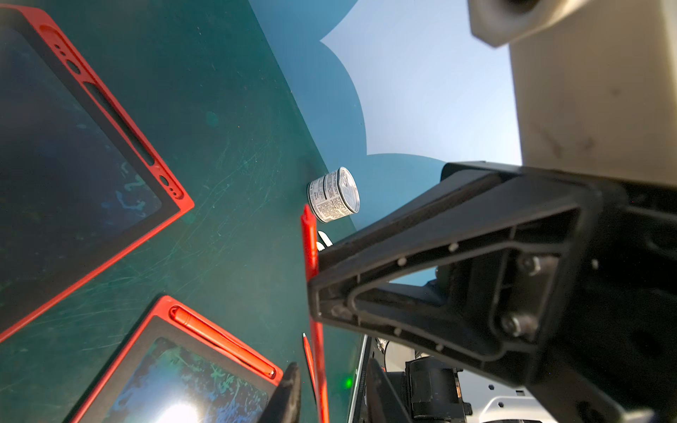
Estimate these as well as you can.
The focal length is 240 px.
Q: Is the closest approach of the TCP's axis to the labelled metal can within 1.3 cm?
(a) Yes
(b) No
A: (b)
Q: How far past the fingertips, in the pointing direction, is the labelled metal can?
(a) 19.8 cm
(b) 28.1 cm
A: (b)
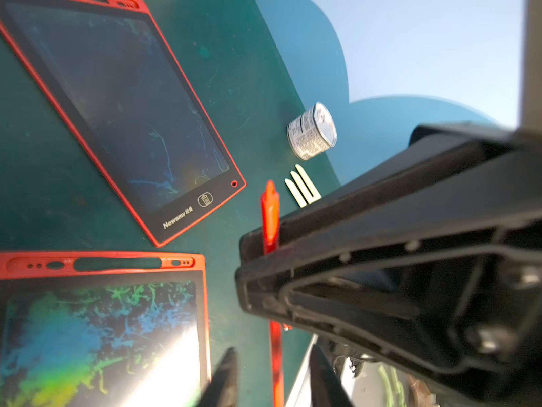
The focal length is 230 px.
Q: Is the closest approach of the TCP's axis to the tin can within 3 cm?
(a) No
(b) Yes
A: (a)
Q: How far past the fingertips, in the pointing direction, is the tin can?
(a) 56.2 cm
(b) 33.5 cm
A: (b)
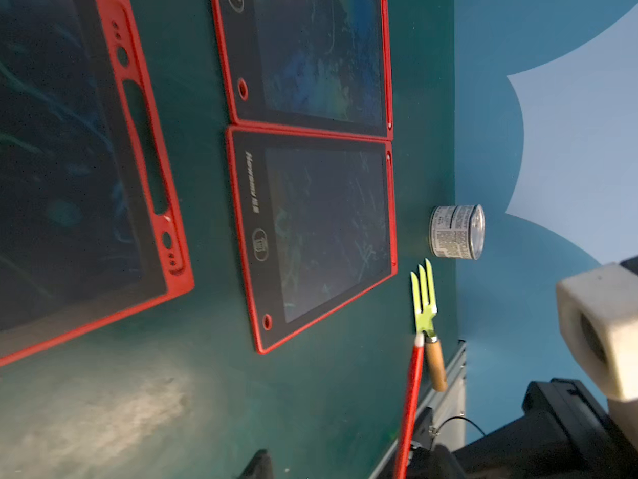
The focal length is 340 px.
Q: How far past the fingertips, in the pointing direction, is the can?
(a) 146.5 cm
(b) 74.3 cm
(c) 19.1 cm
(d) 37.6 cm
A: (d)
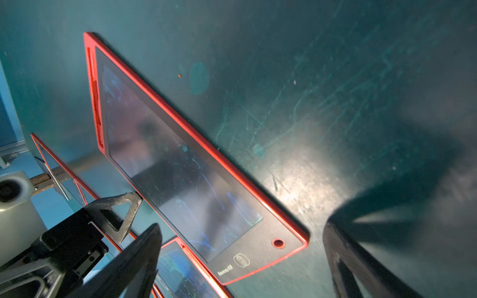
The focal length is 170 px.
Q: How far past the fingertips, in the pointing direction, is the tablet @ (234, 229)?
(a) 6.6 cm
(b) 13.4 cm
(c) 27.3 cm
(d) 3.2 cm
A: (d)
